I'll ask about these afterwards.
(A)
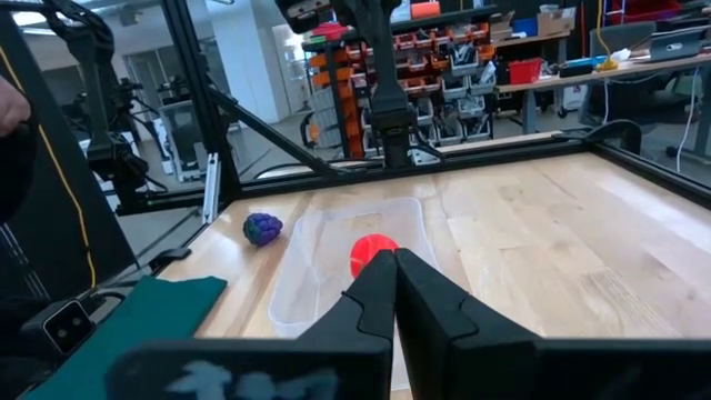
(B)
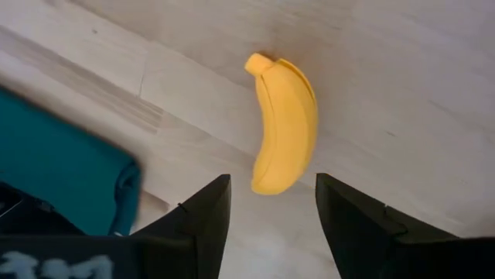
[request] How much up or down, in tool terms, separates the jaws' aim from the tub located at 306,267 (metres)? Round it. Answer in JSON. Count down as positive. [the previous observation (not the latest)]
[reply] {"down_m": 0.19}
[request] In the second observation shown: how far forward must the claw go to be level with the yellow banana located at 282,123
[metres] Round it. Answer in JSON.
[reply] {"estimate_m": 0.05}
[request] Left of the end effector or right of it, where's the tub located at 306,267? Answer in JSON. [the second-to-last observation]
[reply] {"estimate": "left"}
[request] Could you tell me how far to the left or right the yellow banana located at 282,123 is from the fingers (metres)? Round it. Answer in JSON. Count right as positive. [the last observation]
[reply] {"right_m": 0.01}
